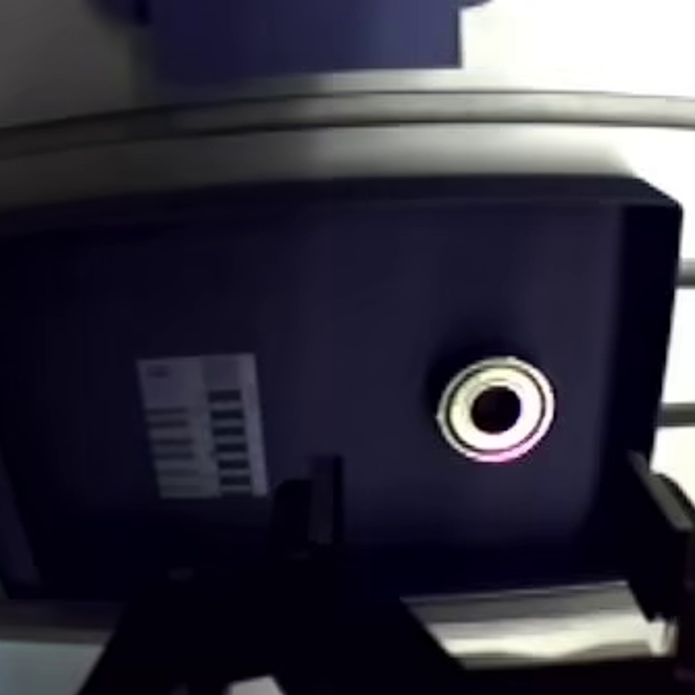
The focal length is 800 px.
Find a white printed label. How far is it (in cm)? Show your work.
Position in the image: (202, 423)
Endpoints: (149, 433), (261, 421)
Span in the image = √((261 - 149)² + (433 - 421)²) = 113 px
Actual span ≈ 3.6 cm
Depth = focal length · actual span / span in the image = 800 · 3.6 / 113 = 25.5 cm
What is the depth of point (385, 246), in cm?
22.0
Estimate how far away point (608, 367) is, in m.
0.24
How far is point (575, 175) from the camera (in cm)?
21.1
